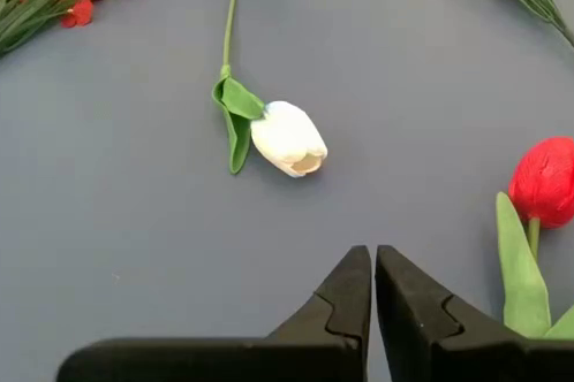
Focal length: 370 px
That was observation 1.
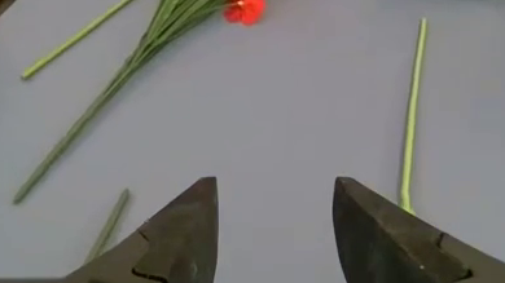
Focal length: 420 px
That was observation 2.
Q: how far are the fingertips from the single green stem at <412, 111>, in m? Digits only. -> 0.24
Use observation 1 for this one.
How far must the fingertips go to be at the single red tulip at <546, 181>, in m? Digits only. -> 0.11
